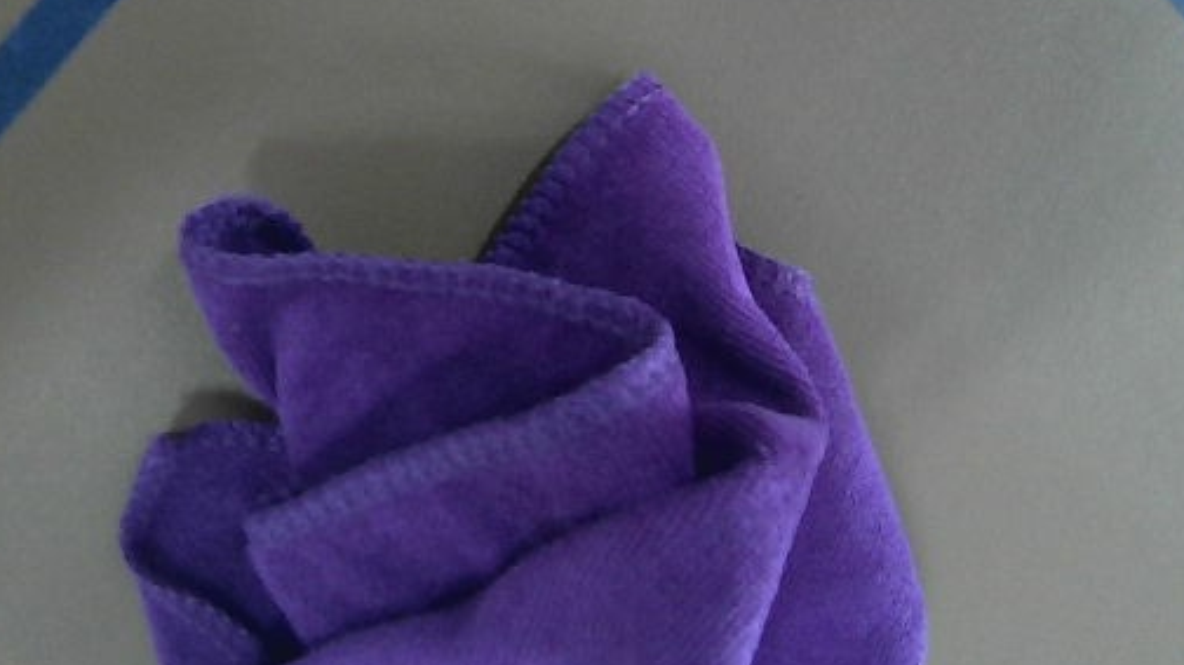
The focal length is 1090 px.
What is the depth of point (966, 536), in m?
0.237
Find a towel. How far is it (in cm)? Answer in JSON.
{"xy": [557, 532], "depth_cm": 17.0}
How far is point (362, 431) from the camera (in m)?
0.184
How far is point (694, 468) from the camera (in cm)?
17.0
